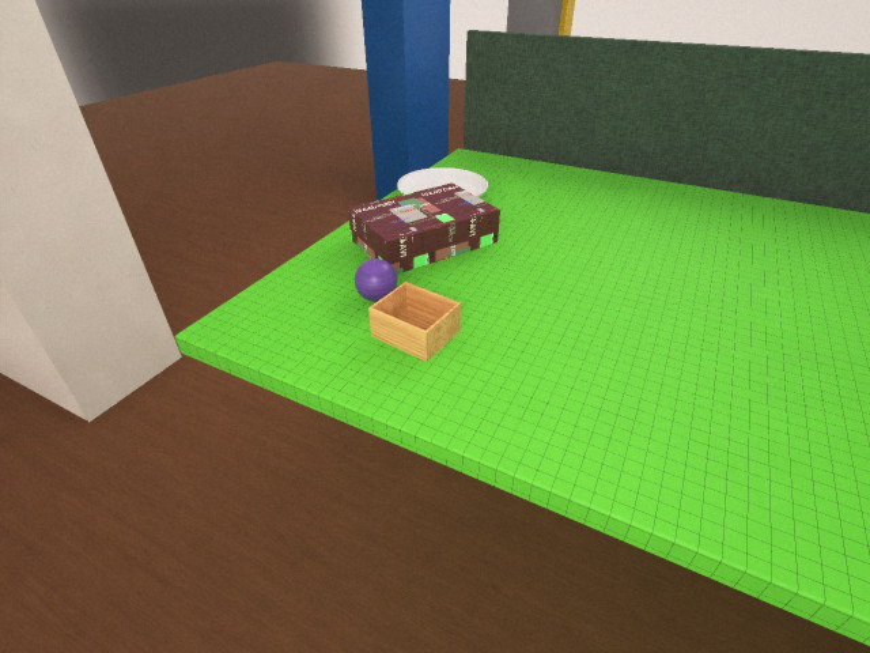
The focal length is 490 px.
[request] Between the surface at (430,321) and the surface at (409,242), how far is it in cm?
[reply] roughly 14 centimetres
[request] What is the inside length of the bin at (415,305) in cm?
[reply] roughly 8 centimetres
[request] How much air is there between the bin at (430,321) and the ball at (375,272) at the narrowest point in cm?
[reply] roughly 2 centimetres
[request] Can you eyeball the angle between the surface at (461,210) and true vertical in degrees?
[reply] roughly 90 deg
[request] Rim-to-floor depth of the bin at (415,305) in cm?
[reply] roughly 4 centimetres
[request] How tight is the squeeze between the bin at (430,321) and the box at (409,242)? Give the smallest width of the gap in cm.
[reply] roughly 9 centimetres
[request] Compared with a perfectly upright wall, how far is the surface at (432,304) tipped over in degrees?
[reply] roughly 0 deg
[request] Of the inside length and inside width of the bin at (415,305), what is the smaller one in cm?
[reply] roughly 6 centimetres
